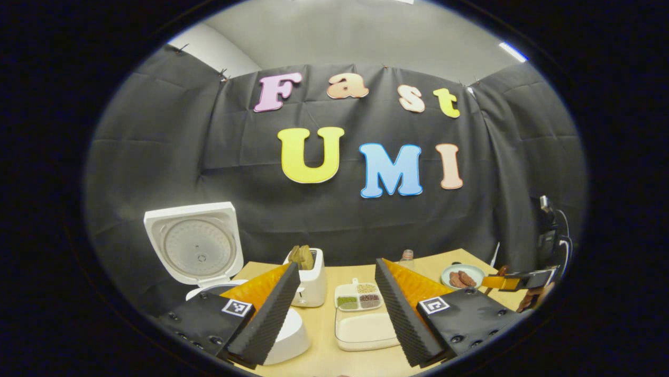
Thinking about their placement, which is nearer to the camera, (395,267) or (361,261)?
(395,267)

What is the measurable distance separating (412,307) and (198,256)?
0.506 metres

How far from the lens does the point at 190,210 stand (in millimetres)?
280

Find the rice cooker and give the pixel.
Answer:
[283, 336]

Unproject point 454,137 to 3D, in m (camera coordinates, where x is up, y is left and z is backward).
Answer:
(0.390, -0.807, -0.879)

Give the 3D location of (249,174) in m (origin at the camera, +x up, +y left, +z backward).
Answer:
(0.088, 0.480, -0.870)

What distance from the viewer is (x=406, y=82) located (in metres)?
0.858

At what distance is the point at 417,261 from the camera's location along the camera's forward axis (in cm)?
76.0

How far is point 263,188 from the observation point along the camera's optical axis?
87.8 cm

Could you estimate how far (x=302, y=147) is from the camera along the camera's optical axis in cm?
88.2

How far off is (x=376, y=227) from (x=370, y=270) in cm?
27.8

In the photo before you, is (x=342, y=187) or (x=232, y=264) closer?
(x=232, y=264)

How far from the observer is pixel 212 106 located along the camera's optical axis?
32.51 inches

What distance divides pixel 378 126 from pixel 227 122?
0.950 metres

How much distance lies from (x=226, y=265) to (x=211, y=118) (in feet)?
3.511

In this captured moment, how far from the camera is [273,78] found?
0.862 m

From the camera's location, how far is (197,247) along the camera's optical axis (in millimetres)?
312

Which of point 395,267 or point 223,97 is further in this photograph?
point 223,97
